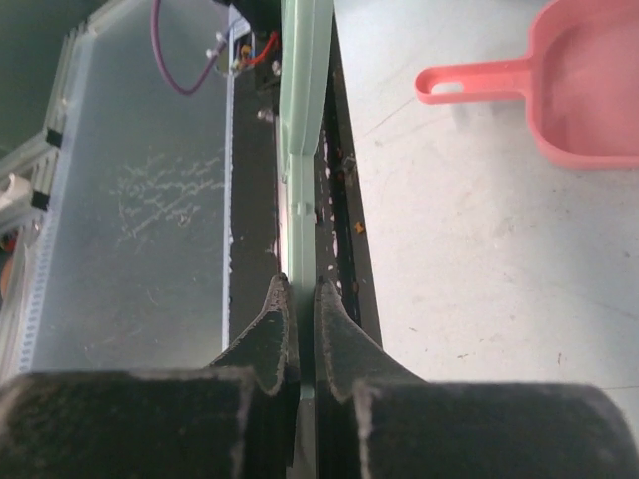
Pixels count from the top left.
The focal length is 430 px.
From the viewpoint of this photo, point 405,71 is forty centimetres away.
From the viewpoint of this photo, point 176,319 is forty-four centimetres away.
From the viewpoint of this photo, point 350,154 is forty centimetres away.
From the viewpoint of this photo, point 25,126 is one hundred fifty-four centimetres away.
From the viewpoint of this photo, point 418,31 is forty-one centimetres away.
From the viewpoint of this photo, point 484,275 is thirty centimetres away.
